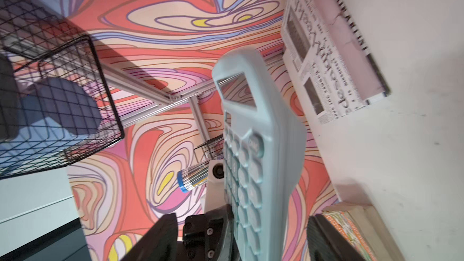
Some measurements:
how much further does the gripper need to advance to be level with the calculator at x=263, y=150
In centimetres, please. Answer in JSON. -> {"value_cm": 1.9}
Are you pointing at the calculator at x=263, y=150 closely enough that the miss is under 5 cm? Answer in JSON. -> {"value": true}
